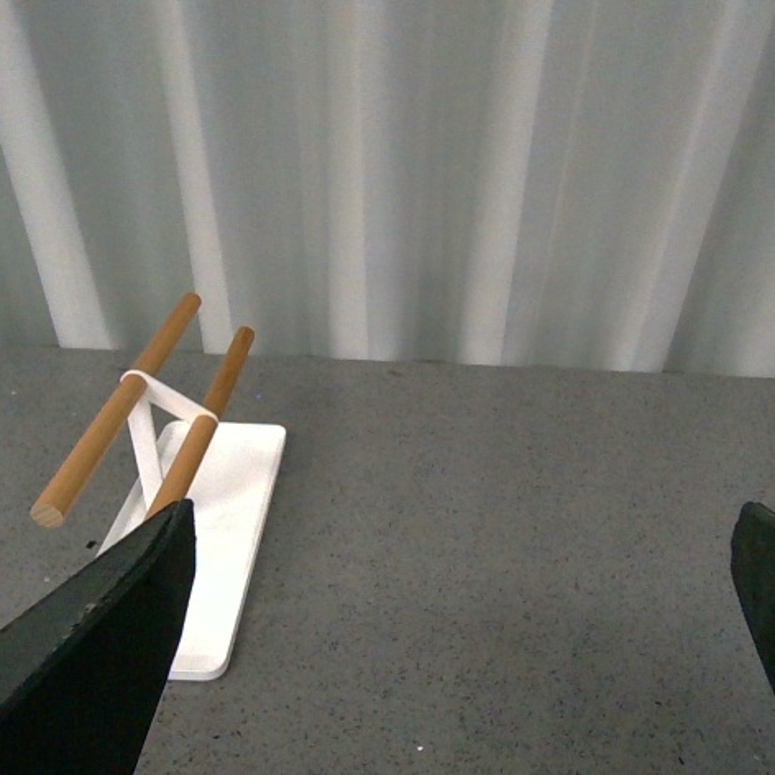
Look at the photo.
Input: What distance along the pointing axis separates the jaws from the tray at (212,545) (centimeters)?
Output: 26.0
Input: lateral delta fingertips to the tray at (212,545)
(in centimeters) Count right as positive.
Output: -13.7
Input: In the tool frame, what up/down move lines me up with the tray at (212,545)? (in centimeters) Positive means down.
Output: 24.9
